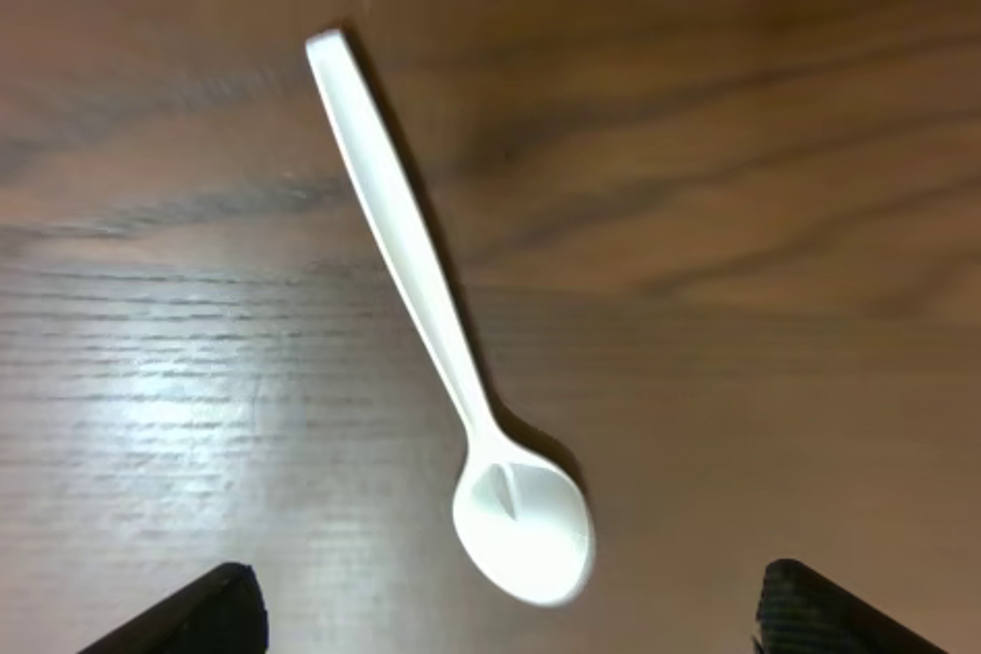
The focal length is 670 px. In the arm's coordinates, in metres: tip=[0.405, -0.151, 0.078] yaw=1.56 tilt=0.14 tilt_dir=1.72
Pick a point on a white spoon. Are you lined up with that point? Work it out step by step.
White spoon: pixel (520, 510)
Spot straight below the gripper: (456, 374)
Gap right in the picture ≈ 0.017 m
Gap up in the picture ≈ -0.043 m
Picture right, in the arm's axes = (cos(yaw), sin(yaw)) = (cos(1.56), sin(1.56)) = (0.011, 1.000)
Picture up, in the arm's axes = (-sin(yaw), cos(yaw)) = (-1.000, 0.011)
Move = gap right · picture right + gap up · picture up = 0.017 · (0.011, 1.000) + (-0.043) · (-1.000, 0.011) = (0.043, 0.017) m
New position = tip + move = (0.405, -0.151) + (0.043, 0.017) = (0.448, -0.134) m
Length of the move = √(0.043² + 0.017²) = 0.046 m
Lined up (within 0.02 m)? 0.046 ≥ 0.02, so no
